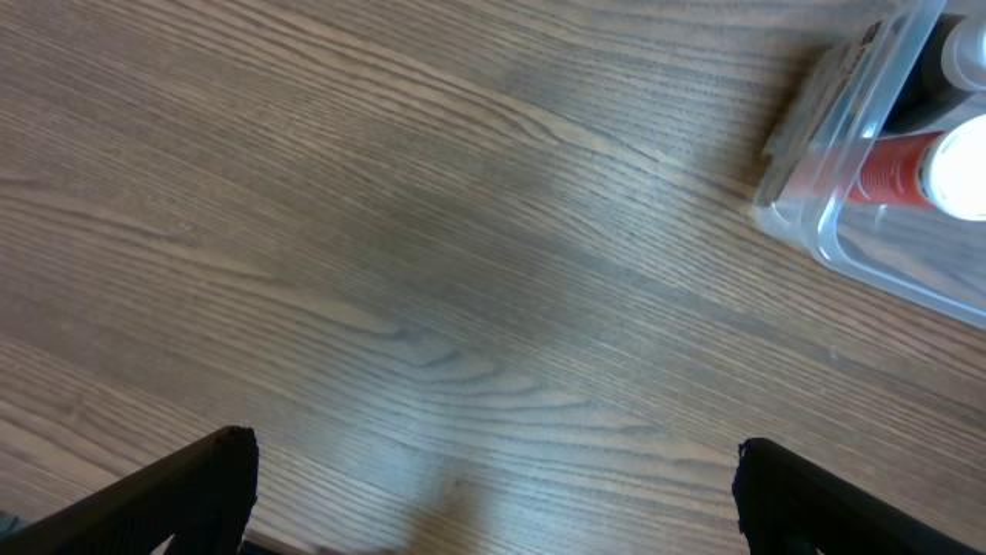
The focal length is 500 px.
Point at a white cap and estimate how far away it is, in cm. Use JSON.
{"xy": [952, 184], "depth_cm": 16.4}
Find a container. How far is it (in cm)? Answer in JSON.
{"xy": [909, 248], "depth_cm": 30.0}
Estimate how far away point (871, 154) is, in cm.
21.3
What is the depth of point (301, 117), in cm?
31.2
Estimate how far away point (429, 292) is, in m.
0.33
